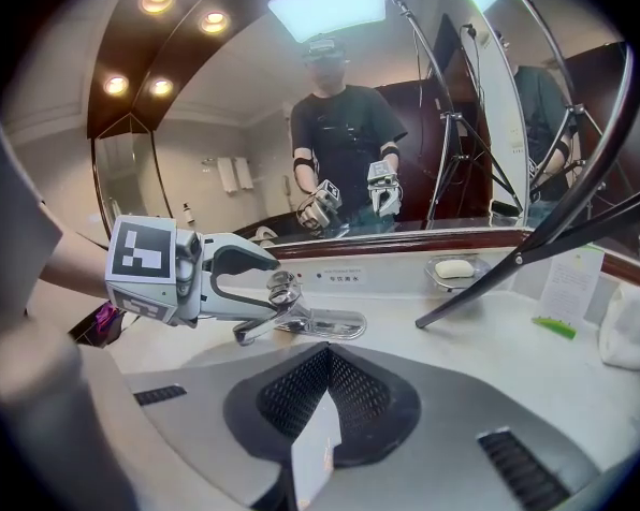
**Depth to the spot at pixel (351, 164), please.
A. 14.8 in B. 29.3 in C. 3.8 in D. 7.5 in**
B. 29.3 in

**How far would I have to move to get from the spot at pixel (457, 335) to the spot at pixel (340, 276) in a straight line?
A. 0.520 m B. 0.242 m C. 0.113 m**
B. 0.242 m

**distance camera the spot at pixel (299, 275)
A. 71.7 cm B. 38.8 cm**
B. 38.8 cm

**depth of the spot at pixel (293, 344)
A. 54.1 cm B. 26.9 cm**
B. 26.9 cm

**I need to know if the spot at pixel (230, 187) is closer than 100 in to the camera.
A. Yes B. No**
A. Yes

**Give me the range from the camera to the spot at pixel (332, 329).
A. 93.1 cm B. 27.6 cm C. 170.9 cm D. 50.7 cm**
B. 27.6 cm

